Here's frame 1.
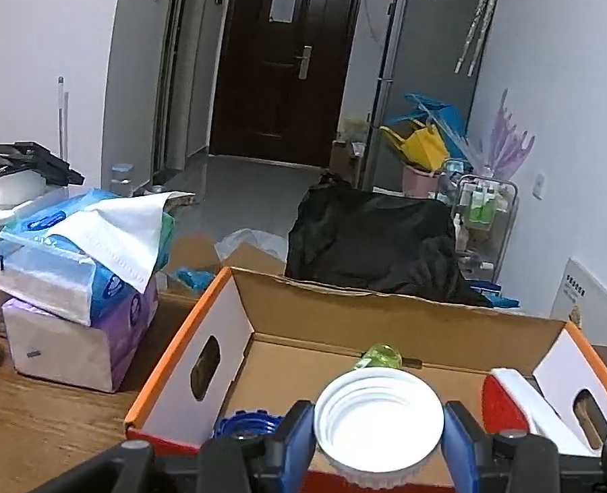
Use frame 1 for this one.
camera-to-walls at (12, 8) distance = 7.4 feet
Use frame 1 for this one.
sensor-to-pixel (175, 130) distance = 12.6 feet
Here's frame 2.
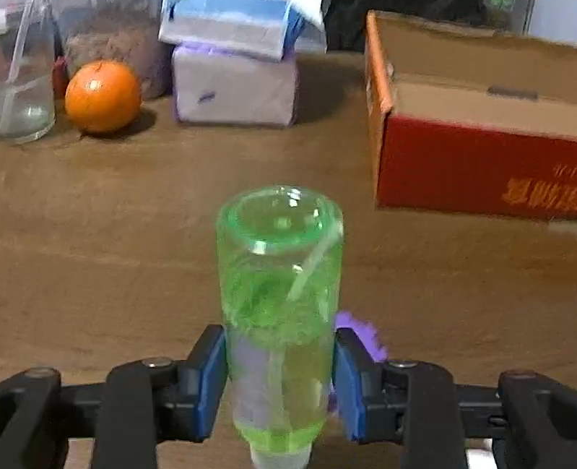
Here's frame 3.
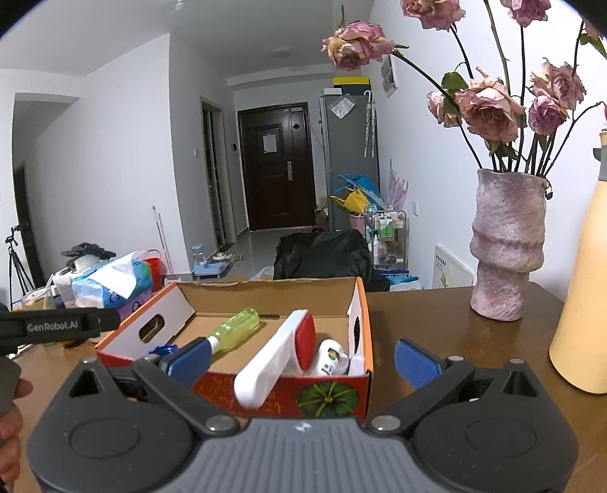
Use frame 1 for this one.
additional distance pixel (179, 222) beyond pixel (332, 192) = 4.8 feet
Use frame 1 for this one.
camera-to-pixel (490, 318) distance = 1.4 feet
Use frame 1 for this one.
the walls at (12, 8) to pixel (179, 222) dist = 5.5 feet
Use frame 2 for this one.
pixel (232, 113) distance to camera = 1.4 feet
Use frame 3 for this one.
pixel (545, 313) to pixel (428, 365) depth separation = 0.9 feet
